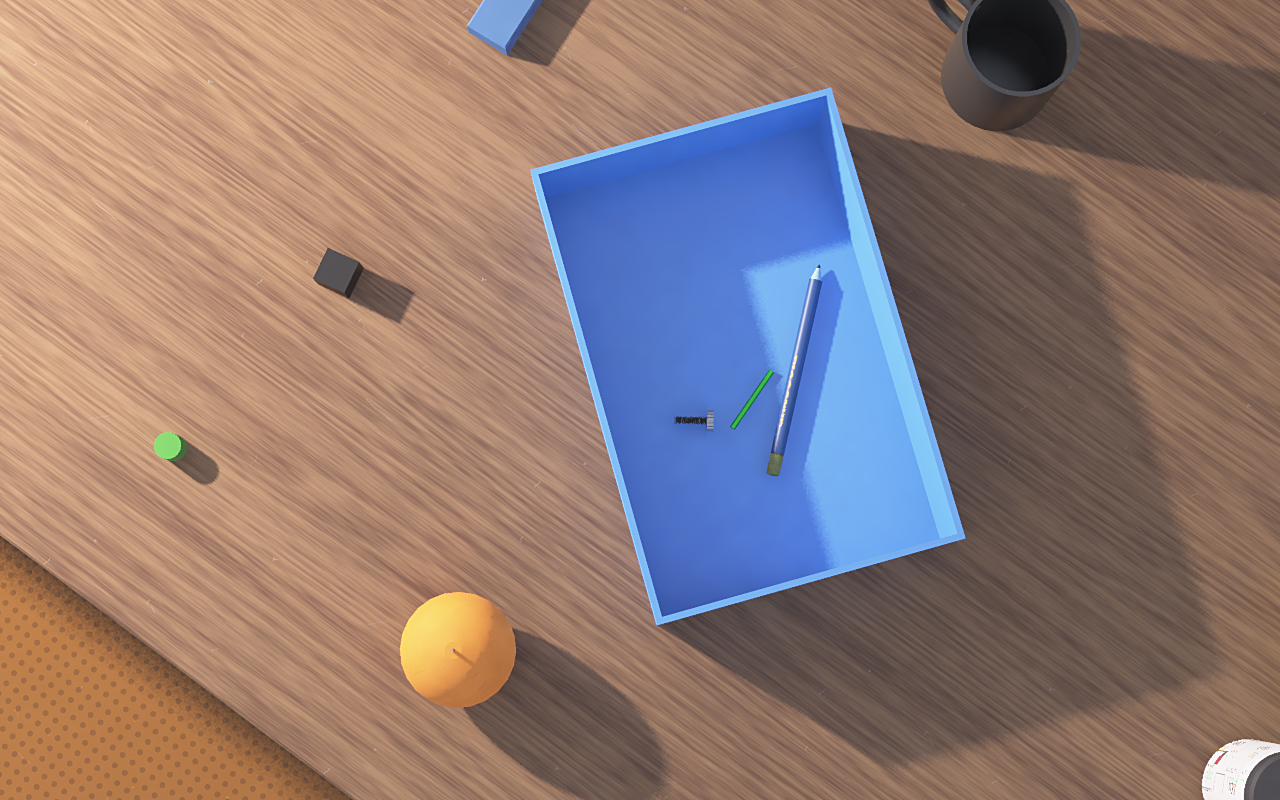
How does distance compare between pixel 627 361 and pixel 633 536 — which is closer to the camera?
pixel 633 536

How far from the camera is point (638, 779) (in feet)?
4.206

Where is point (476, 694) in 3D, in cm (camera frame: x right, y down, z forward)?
(-10.3, 18.6, 123.5)

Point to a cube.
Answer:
[338, 273]

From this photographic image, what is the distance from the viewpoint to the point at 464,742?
4.215ft

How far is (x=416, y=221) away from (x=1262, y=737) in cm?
65.6

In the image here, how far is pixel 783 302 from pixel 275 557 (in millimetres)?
378

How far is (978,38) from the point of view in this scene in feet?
4.378

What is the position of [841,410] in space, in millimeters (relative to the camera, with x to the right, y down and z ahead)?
(134, 7, 1306)

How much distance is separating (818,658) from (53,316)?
0.560 metres

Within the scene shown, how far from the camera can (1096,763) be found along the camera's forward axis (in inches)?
50.50

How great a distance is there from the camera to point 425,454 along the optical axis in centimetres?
130.6

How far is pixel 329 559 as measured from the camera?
1298 mm

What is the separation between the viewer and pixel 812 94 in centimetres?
125.7

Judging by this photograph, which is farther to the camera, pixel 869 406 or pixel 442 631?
pixel 869 406

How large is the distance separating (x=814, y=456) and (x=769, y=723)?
17.8 centimetres

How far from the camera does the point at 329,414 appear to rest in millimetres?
1310
